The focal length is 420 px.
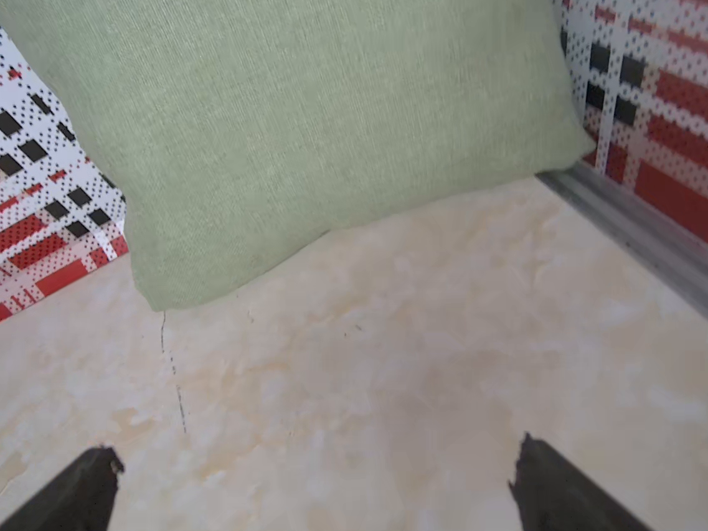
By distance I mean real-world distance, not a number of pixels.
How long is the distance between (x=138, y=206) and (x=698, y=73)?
0.393 m

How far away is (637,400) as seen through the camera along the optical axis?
0.870 feet

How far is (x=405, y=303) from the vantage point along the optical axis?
343mm

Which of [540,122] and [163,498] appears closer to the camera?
[163,498]

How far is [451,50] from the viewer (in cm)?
28.7

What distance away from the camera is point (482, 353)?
11.94 inches

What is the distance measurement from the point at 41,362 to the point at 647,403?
520 mm

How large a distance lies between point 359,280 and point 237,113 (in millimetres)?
166

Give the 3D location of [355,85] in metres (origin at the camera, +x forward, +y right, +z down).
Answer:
(0.280, 0.000, -0.115)

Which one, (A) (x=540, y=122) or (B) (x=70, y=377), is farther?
(B) (x=70, y=377)

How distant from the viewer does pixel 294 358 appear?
1.111 ft

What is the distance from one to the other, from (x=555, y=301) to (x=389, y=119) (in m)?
0.167

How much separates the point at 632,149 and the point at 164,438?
0.435 metres

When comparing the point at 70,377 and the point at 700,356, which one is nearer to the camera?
the point at 700,356

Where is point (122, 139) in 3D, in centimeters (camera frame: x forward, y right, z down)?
(27.5, -16.4, -8.4)

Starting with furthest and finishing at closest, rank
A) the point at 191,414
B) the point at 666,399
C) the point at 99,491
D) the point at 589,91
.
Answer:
the point at 589,91 > the point at 191,414 > the point at 666,399 > the point at 99,491

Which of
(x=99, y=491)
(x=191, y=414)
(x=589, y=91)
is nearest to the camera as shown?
(x=99, y=491)

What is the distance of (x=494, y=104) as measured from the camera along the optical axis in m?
0.317

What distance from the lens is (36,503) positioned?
71mm

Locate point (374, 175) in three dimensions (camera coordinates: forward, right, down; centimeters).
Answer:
(32.4, 1.4, -6.5)

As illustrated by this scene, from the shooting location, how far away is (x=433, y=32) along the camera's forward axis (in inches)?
10.95

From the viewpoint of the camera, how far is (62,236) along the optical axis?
0.474 m

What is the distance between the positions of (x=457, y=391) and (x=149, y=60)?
0.288 metres
